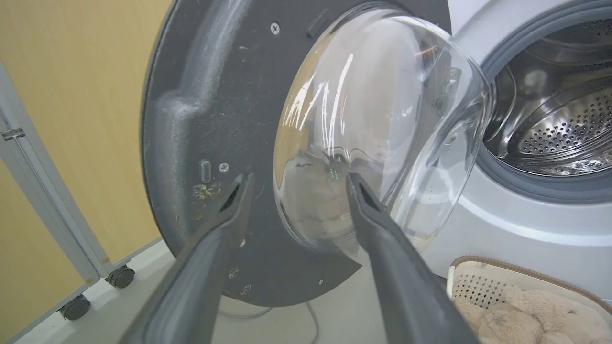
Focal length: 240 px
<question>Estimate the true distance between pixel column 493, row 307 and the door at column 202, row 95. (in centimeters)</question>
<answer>67.5 centimeters</answer>
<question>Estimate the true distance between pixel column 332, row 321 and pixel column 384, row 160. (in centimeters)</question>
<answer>51.9 centimeters</answer>
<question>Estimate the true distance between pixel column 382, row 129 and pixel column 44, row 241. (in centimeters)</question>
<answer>75.2 centimeters</answer>
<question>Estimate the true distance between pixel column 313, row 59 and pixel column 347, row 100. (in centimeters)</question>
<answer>4.5 centimeters</answer>
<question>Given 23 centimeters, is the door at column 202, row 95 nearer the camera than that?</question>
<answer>yes</answer>
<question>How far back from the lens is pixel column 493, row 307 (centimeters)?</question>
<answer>48.1 centimeters</answer>
